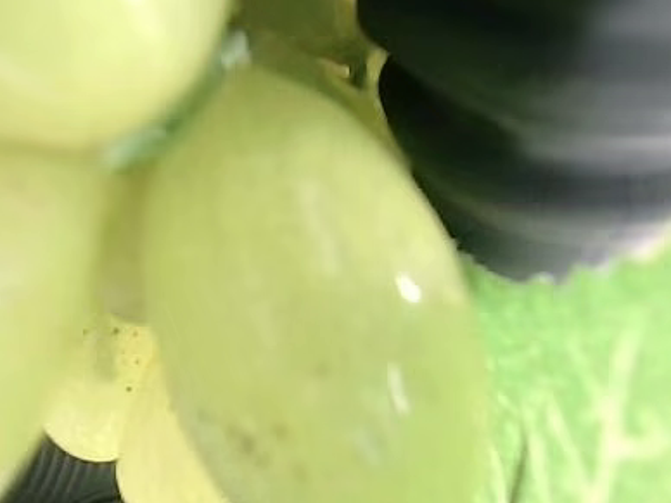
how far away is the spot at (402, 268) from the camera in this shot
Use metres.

0.065

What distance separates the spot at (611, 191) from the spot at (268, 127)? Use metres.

0.041

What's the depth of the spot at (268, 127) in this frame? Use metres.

0.066

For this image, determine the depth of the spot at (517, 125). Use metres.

0.063

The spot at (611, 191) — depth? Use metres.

0.068

